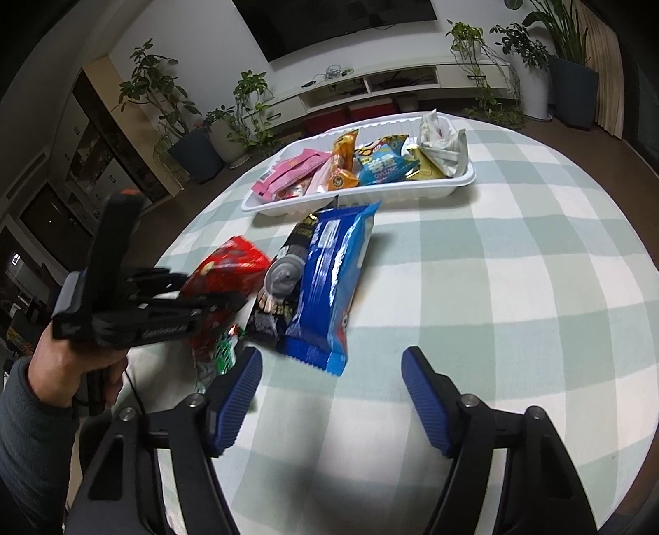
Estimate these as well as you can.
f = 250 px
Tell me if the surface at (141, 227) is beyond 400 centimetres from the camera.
No
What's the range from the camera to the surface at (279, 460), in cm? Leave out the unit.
13.6
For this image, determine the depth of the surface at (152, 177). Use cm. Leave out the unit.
219.5
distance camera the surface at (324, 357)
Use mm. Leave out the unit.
168
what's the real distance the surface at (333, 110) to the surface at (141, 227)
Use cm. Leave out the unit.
253.4
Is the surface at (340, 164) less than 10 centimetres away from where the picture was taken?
No
